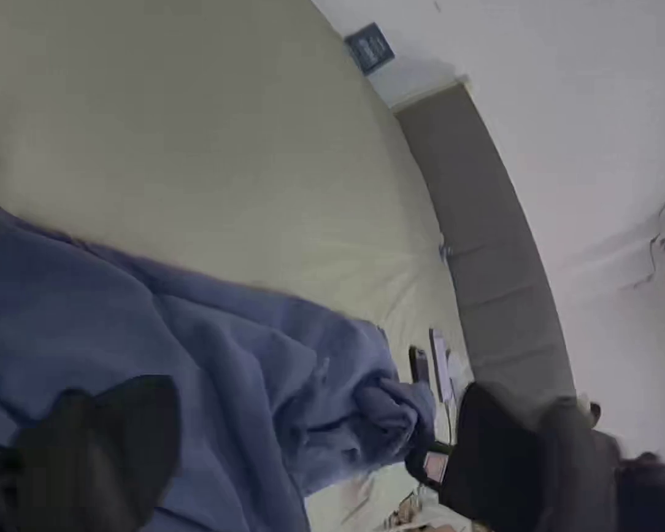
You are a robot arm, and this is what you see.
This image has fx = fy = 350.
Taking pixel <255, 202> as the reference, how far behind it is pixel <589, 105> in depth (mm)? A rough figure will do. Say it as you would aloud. One thousand ninety-five millimetres.
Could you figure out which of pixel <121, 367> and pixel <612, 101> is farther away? Pixel <612, 101>.
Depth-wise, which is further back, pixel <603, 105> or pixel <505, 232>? Pixel <603, 105>.
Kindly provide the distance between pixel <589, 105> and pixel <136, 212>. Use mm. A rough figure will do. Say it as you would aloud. Two thousand eighty-one millimetres.
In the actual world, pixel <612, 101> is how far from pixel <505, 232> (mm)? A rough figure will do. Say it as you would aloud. One thousand three hundred fifty-three millimetres.
